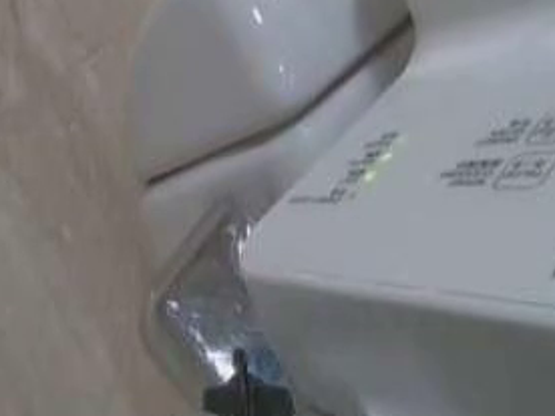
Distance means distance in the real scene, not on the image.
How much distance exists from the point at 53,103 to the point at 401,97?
20.5 centimetres

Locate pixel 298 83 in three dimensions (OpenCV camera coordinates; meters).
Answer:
(0.008, -0.038, 0.263)

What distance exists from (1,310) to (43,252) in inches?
1.21

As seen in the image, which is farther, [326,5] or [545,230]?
[326,5]

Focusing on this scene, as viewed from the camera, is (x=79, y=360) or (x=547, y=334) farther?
(x=79, y=360)

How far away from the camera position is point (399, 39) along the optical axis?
28.2 centimetres

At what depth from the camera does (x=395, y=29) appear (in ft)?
0.924

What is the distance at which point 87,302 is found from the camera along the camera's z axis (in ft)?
1.115

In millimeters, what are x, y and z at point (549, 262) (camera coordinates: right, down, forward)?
(50, 8, 126)

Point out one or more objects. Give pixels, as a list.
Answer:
- chrome lever [206, 306]

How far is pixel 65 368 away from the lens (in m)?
0.328

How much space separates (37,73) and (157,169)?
0.253 feet

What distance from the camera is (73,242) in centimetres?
34.1

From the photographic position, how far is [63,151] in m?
0.346

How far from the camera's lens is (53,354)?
0.326m

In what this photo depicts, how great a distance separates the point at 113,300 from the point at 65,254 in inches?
1.26

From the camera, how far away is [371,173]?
7.54 inches

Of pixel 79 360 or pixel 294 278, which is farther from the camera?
pixel 79 360
